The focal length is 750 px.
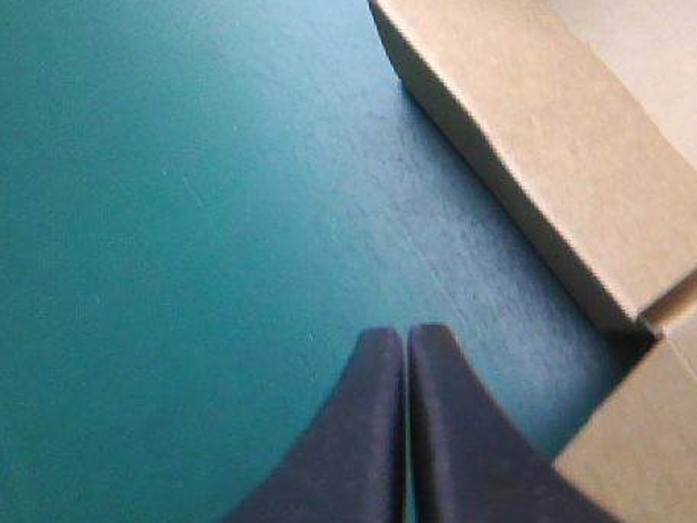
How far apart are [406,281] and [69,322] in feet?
0.60

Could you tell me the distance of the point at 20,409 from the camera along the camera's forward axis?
42.3 centimetres

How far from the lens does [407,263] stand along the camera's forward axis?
0.40 m

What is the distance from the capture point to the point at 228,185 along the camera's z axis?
0.42m

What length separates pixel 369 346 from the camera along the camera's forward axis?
10.9 cm

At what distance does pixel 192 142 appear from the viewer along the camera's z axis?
1.400ft

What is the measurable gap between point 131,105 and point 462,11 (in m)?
0.21

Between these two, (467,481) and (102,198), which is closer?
(467,481)

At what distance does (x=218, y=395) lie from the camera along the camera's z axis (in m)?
0.41

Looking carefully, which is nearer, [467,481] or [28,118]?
[467,481]

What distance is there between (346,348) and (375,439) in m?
0.31

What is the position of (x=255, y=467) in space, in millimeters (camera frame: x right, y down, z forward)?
(-46, 103, 398)

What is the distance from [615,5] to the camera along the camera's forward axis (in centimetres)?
38.2

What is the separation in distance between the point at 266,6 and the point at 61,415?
24.9 cm

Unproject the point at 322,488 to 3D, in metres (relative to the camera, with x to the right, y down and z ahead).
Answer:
(-0.002, 0.022, 0.077)

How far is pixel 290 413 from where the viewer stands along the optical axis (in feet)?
1.30

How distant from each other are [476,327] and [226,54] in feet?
0.69

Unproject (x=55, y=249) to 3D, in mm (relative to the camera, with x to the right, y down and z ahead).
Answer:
(-161, -8, 432)

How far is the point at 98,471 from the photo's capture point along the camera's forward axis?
412 mm

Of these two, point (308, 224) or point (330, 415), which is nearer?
point (330, 415)

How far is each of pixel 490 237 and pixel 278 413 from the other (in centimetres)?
14.1
